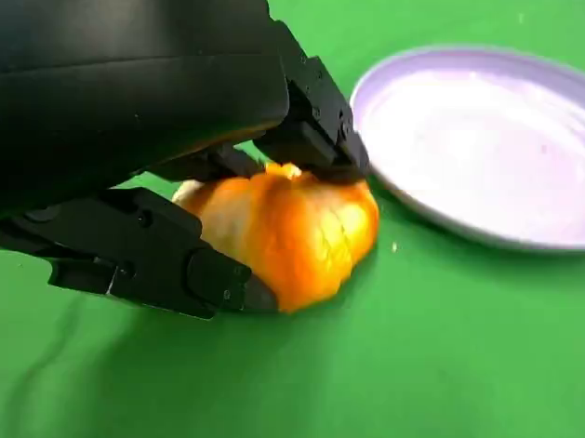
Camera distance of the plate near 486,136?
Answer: Around 23.6 centimetres
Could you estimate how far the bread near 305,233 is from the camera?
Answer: Around 13.4 centimetres
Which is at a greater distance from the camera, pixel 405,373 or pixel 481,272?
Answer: Pixel 481,272
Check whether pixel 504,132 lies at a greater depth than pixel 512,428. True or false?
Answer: True
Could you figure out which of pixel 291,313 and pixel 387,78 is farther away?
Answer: Pixel 387,78
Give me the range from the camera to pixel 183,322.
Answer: Around 15.8 centimetres
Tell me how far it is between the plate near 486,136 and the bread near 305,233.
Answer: Around 16.9 centimetres
